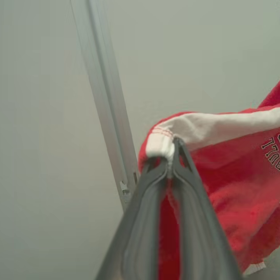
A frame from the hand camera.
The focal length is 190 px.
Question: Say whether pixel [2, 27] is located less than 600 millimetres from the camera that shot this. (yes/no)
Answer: yes

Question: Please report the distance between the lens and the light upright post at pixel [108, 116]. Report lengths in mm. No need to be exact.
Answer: 430 millimetres

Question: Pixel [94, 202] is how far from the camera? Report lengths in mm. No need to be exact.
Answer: 428 millimetres

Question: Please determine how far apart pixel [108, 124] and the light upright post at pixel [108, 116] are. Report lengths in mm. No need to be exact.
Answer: 19 millimetres

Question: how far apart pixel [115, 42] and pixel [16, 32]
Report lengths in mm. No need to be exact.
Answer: 181 millimetres

